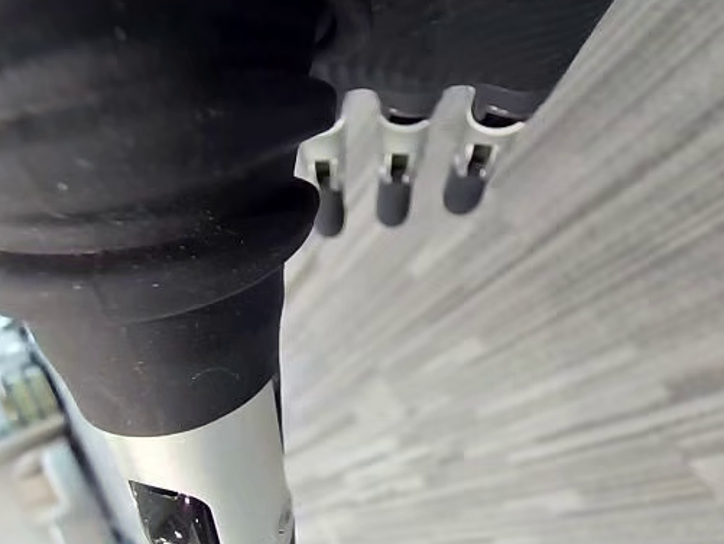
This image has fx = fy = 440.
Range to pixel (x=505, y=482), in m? 0.790 metres
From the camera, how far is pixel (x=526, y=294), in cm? 64.8 centimetres
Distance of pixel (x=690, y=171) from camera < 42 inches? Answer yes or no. yes
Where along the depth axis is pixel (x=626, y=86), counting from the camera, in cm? 48.4 centimetres
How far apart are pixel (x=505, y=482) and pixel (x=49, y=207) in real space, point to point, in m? 0.882 metres
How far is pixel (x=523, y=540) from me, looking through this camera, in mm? 799 millimetres
